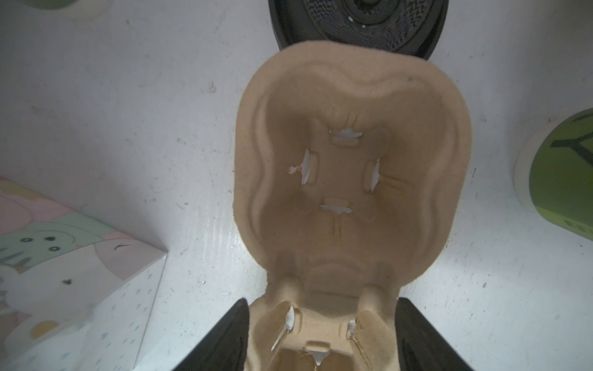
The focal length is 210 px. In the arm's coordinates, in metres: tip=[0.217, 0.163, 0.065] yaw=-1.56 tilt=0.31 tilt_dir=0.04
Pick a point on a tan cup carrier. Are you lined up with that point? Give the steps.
Tan cup carrier: pixel (350, 179)
Going straight down, the gripper lands at: (315, 302)
Error right in the picture ≈ 0.022 m
Error up in the picture ≈ 0.052 m
Picture right, in the arm's axes = (cos(yaw), sin(yaw)) = (cos(-1.56), sin(-1.56)) = (0.011, -1.000)
Picture up, in the arm's axes = (-sin(yaw), cos(yaw)) = (1.000, 0.011)
Move = error right * picture right + error up * picture up = 0.022 * (0.011, -1.000) + 0.052 * (1.000, 0.011) = (0.052, -0.021) m
New position = tip + move = (0.217, 0.163) + (0.052, -0.021) = (0.269, 0.142) m
Distance to move = sqrt(0.052^2 + (-0.021)^2) = 0.056 m
Lined up (within 0.02 m)? 0.056 >= 0.02, so no
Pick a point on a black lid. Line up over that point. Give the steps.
Black lid: pixel (359, 19)
Going straight down, the gripper lands at: (315, 302)
Error right in the picture ≈ 0.018 m
Error up in the picture ≈ 0.122 m
Picture right, in the arm's axes = (cos(yaw), sin(yaw)) = (cos(-1.56), sin(-1.56)) = (0.011, -1.000)
Picture up, in the arm's axes = (-sin(yaw), cos(yaw)) = (1.000, 0.011)
Move = error right * picture right + error up * picture up = 0.018 * (0.011, -1.000) + 0.122 * (1.000, 0.011) = (0.122, -0.017) m
New position = tip + move = (0.217, 0.163) + (0.122, -0.017) = (0.339, 0.146) m
Distance to move = sqrt(0.122^2 + (-0.017)^2) = 0.123 m
Lined up before the move (within 0.02 m)? 0.123 >= 0.02, so no
